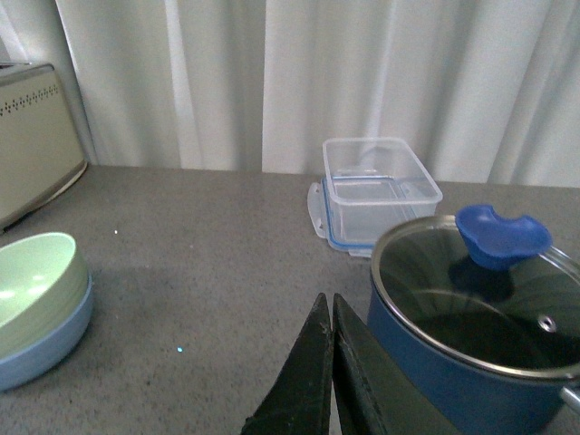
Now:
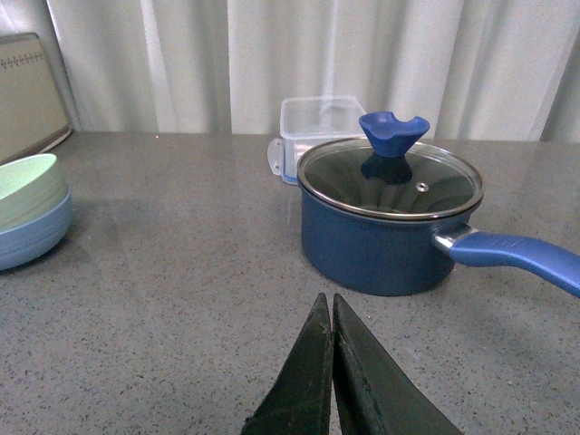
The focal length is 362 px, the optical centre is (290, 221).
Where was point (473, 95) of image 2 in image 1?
[534, 136]
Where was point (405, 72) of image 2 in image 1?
[461, 111]
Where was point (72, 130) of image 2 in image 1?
[88, 163]
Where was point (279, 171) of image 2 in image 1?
[324, 233]
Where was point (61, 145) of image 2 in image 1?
[76, 184]
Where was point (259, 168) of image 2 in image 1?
[299, 223]
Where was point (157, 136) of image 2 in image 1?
[180, 174]
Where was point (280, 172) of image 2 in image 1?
[325, 234]
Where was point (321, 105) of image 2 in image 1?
[364, 146]
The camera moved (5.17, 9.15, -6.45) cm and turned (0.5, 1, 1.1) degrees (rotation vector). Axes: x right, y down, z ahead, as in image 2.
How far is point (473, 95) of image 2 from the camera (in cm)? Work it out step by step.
In image 1: (534, 136)
Lens distortion: small
Corrected for the turn = (534, 136) rotated by (-0.5, -1, -1.1) degrees = (523, 136)
Shift in x = 523 - 473 = 50 px
Pixels from centre = 523 - 290 = 233 px
Depth = (focal length * move right - pixels from centre * move ahead) / shift = (362 * 5.17 - 233 * (-6.45)) / 50 = (1871.54 - (-1502.85)) / 50 = 3374.39 / 50 = 67.5 cm
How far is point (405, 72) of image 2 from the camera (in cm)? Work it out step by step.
In image 1: (461, 111)
Lens distortion: small
Corrected for the turn = (461, 111) rotated by (-0.5, -1, -1.1) degrees = (451, 112)
Shift in x = 451 - 405 = 46 px
Pixels from centre = 451 - 290 = 161 px
Depth = (focal length * move right - pixels from centre * move ahead) / shift = (362 * 5.17 - 161 * (-6.45)) / 46 = (1871.54 - (-1038.45)) / 46 = 2909.99 / 46 = 63.3 cm
